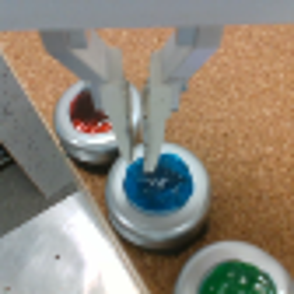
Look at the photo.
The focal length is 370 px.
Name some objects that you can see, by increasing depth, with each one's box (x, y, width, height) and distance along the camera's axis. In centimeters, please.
1. silver jar blue center: [122, 154, 74, 60], 22.0 cm
2. silver jar red center: [70, 91, 42, 42], 26.4 cm
3. silver metal plate: [0, 192, 147, 102], 69.4 cm
4. gray metal bar: [0, 56, 77, 140], 140.7 cm

